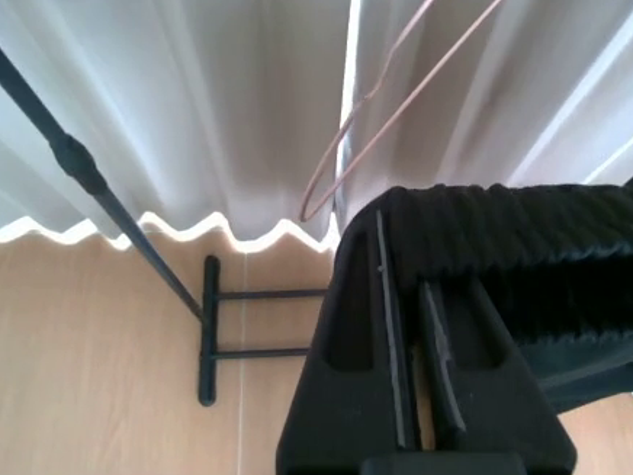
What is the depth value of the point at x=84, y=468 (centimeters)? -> 118.1 cm
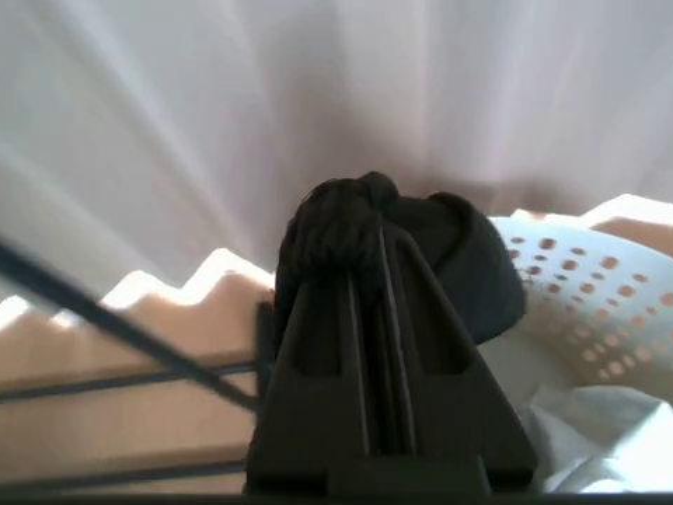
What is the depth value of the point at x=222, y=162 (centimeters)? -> 60.9 cm
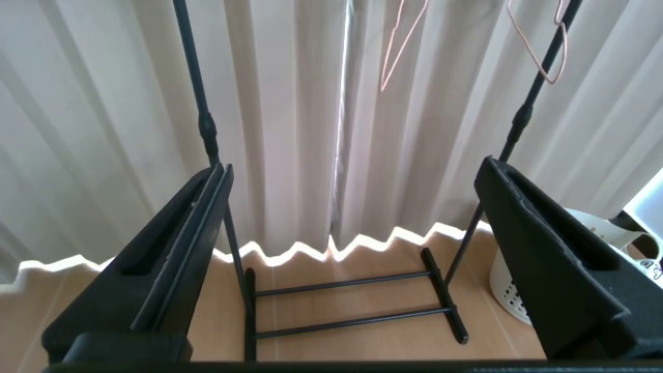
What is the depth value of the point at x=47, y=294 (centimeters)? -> 129.3 cm
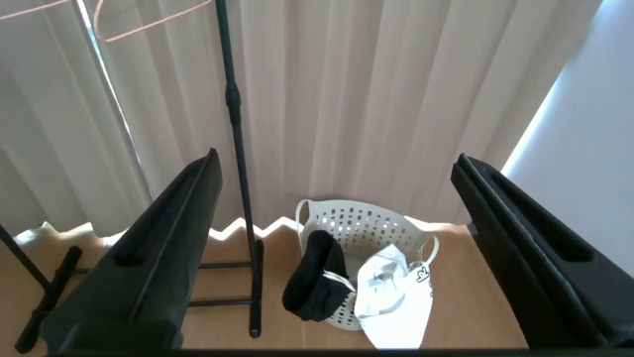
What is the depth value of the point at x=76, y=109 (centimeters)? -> 102.1 cm
